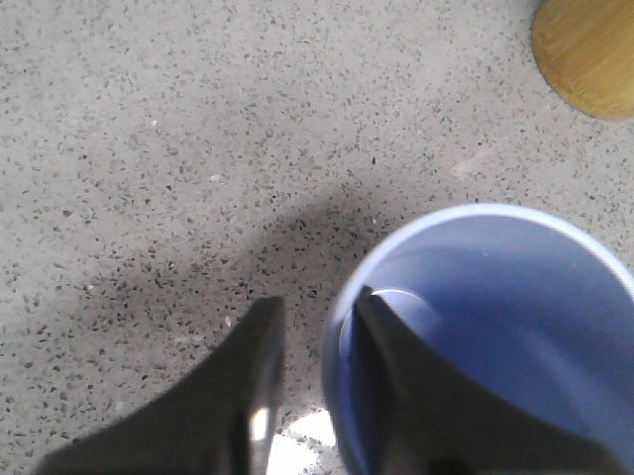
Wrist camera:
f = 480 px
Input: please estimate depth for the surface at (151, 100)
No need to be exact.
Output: 21 cm, roughly.
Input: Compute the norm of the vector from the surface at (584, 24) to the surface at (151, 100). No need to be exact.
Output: About 20 cm apart.
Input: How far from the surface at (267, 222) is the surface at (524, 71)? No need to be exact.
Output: Looks like 15 cm.
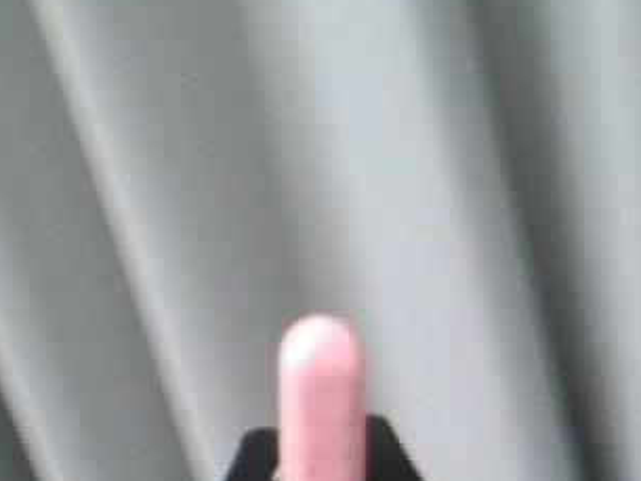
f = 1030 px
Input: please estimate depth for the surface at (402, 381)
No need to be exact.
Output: 48 cm, roughly.
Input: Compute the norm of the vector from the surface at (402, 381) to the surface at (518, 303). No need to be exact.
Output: About 7 cm apart.
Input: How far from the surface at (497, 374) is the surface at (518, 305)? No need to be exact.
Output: Looks like 3 cm.
